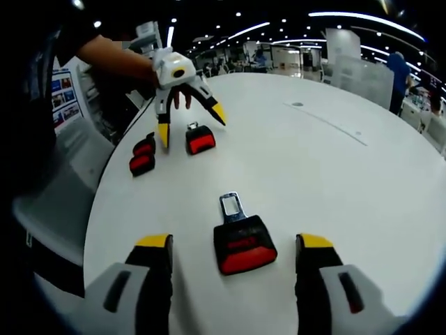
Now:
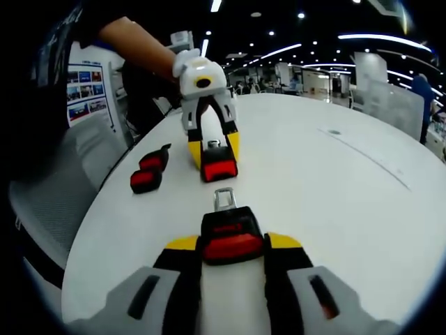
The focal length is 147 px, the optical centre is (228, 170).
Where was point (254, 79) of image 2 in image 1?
[222, 60]
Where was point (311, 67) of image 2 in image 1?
[280, 43]
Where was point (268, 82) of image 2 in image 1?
[237, 61]
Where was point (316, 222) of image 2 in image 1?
[281, 171]
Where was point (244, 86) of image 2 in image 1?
[212, 68]
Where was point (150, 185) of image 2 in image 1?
[147, 166]
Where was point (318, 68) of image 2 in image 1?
[288, 44]
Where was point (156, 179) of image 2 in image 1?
[151, 161]
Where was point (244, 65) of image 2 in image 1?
[211, 47]
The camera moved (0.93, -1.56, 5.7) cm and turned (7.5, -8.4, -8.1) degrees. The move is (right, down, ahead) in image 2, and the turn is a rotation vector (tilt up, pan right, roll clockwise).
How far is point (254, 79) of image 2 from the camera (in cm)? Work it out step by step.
Match in image 1: (222, 60)
Lens distortion: too large to triangulate
Depth ≈ 511.0 cm
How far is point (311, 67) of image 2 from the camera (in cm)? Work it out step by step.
Match in image 1: (280, 43)
Lens distortion: too large to triangulate
Depth ≈ 415.8 cm
